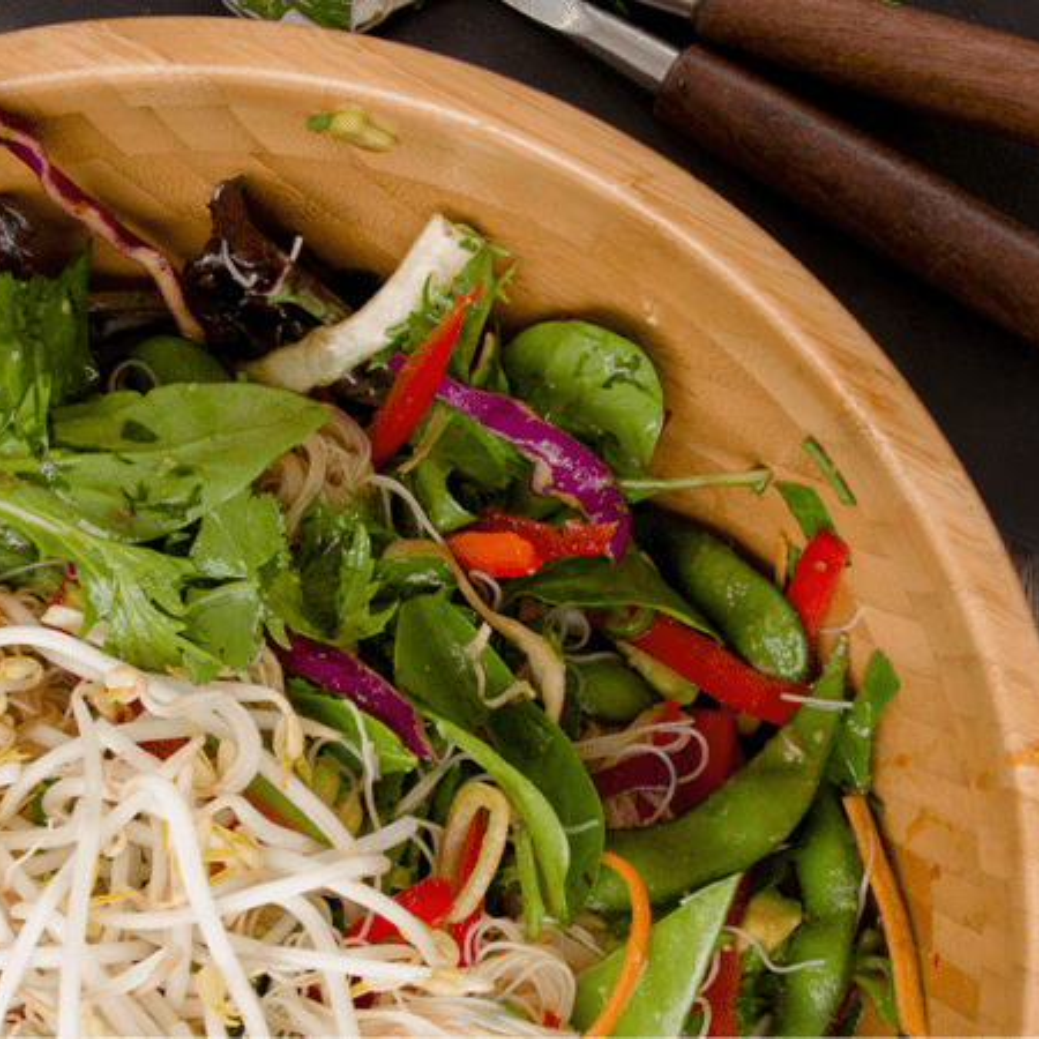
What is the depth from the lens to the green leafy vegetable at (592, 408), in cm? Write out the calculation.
Edges: (505, 342), (653, 454)
Physical span across the line of sight ≈ 3.5 cm
Span in the image = sqrt((653 - 505)^2 + (454 - 342)^2) = 186 px
Focal length ≈ 3040 px
Depth = focal length * physical span / span in the image = 3040 * 3.5 / 186 = 57.2 cm
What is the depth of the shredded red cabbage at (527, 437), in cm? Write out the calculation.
Edges: (393, 356), (625, 551)
Physical span across the line of sight ≈ 5.7 cm
Span in the image = sqrt((625 - 393)^2 + (551 - 356)^2) = 303 px
Depth = focal length * physical span / span in the image = 3040 * 5.7 / 303 = 57.2 cm
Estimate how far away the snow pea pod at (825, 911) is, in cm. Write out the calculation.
Edges: (828, 787), (801, 1037)
Physical span across the line of sight ≈ 4.8 cm
Span in the image = sqrt((828 - 801)^2 + (1037 - 787)^2) = 251 px
Depth = focal length * physical span / span in the image = 3040 * 4.8 / 251 = 58.1 cm
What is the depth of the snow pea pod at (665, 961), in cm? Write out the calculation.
Edges: (728, 875), (659, 1037)
Physical span across the line of sight ≈ 3.3 cm
Span in the image = sqrt((728 - 659)^2 + (1037 - 875)^2) = 176 px
Depth = focal length * physical span / span in the image = 3040 * 3.3 / 176 = 57.0 cm
